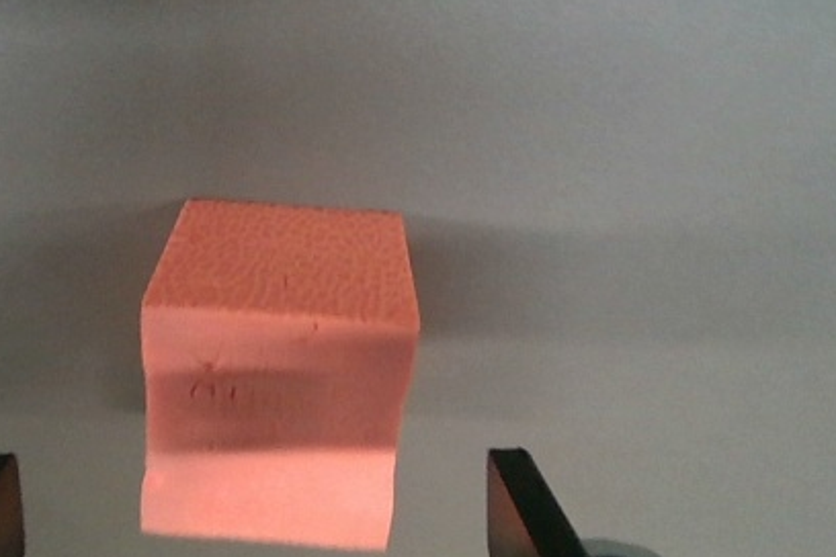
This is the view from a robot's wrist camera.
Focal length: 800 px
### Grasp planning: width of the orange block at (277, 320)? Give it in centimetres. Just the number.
5.7

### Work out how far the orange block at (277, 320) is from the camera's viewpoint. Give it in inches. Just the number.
6.6

